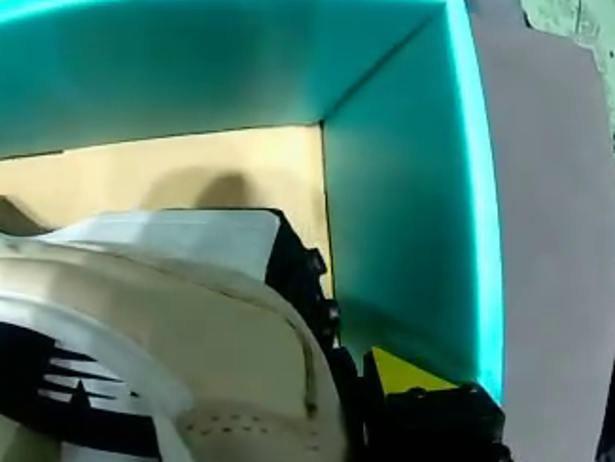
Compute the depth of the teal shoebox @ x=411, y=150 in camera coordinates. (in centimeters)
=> 11.7 cm.
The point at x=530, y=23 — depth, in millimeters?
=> 1163 mm.
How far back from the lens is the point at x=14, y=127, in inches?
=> 5.4 in.
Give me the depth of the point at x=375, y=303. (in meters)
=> 0.165 m.
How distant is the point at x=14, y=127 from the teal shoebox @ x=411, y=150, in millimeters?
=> 163 mm.
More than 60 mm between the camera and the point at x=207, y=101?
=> Yes.
